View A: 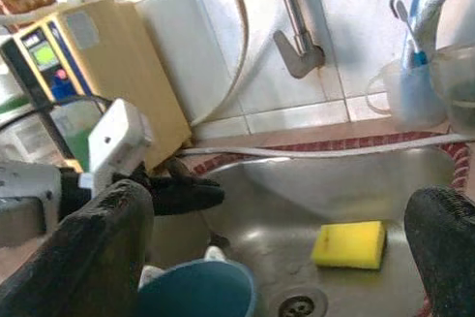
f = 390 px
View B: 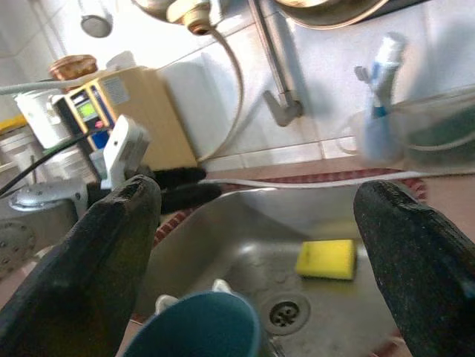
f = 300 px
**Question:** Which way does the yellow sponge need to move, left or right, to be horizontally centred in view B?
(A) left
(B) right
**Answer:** (A)

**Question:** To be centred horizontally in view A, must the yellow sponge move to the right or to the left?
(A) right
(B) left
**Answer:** (B)

